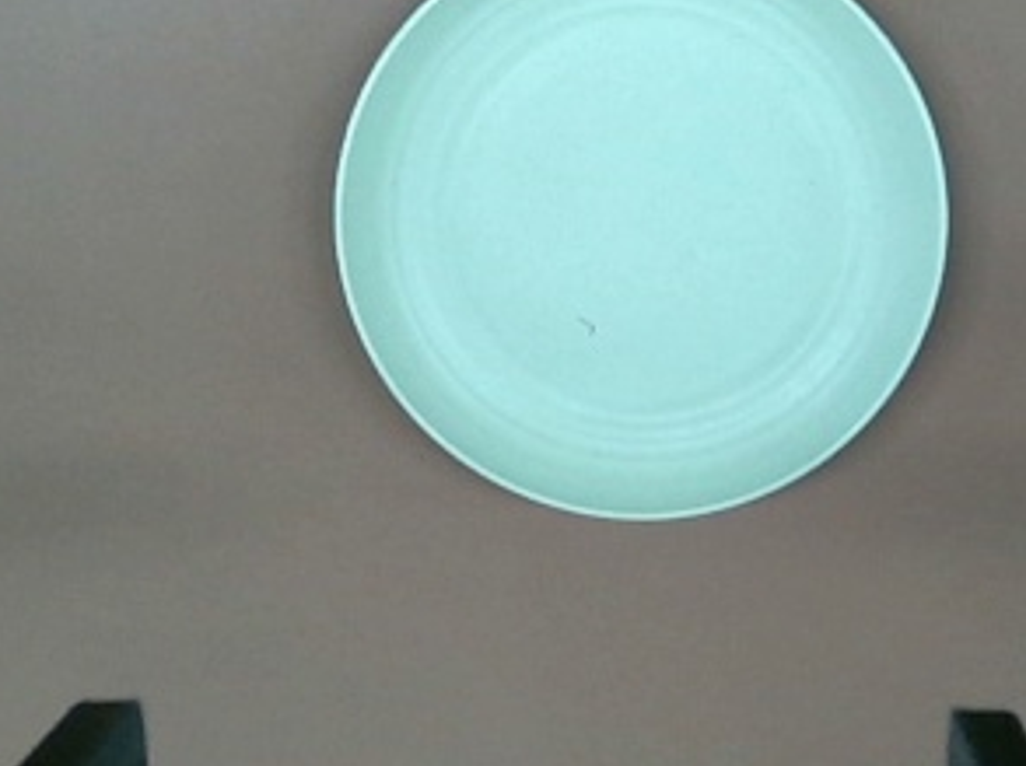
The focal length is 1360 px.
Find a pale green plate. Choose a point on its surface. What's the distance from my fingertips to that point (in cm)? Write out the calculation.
Where the fingertips would meet: at (560, 739), depth: about 16.4 cm
Pale green plate: at (646, 169), depth: about 51.5 cm
Forward = object depth - fingertip depth = 51.5 - 16.4 = 35.1 cm
Right of the fingertips: about 0.9 cm
Down from the fingertips: about -8.9 cm
Total distance = sqrt(forward^2 + right^2 + down^2) = sqrt(35.1^2 + 0.9^2 + (-8.9)^2) = 36.2 cm
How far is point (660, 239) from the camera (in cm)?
51.9
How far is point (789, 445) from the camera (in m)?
0.52
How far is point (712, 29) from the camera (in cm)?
50.5
